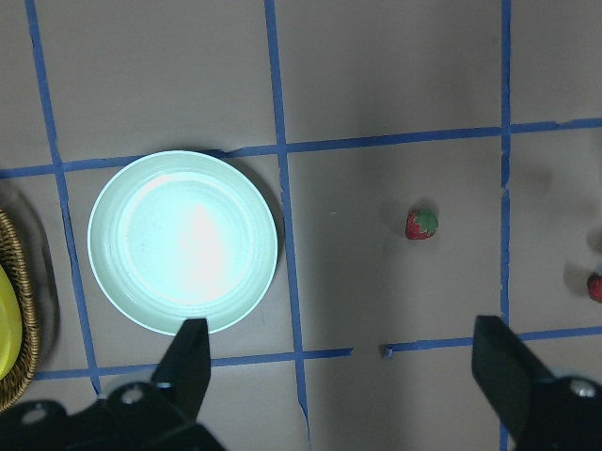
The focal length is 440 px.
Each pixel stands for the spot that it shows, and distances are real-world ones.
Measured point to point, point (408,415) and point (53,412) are 501mm apart.
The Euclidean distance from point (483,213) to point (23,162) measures 496mm.
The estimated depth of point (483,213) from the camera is 482mm.
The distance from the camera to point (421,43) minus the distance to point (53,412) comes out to 355mm.
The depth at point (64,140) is 459mm.
